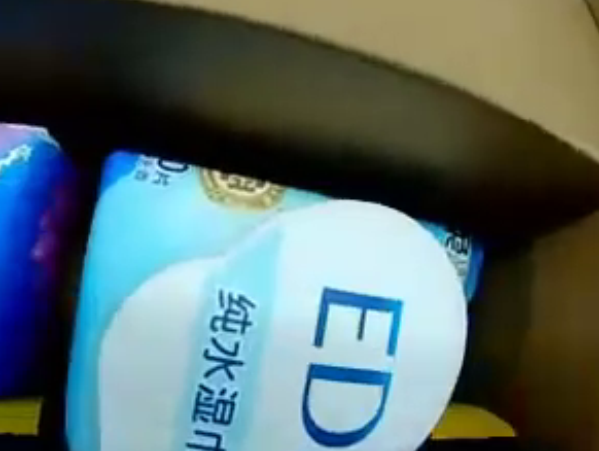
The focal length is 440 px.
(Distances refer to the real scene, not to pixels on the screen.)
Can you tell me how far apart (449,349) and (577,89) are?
0.193ft

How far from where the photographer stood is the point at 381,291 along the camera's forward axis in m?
0.083

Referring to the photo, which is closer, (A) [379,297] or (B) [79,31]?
(B) [79,31]

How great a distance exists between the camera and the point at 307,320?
8.0cm

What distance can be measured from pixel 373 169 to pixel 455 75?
3.2cm

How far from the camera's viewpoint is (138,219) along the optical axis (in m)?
0.084

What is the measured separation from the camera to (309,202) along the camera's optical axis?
0.091 metres

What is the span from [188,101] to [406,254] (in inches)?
2.03

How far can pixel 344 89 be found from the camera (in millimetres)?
68

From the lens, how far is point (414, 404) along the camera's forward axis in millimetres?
81

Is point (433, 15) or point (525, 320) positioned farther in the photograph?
point (525, 320)

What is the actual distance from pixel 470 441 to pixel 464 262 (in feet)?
0.140

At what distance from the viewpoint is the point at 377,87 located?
6.6 cm

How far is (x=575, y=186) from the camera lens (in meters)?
0.079

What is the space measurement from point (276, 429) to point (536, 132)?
70 millimetres

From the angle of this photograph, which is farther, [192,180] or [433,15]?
[192,180]

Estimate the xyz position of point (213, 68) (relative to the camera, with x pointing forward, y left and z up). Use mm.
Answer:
(67, 14, 26)

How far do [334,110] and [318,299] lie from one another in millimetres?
34

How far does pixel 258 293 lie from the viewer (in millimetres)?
79

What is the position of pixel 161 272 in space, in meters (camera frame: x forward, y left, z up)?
(0.077, 0.025, -0.009)

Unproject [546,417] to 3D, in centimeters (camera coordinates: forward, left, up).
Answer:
(8.1, -5.9, -4.3)
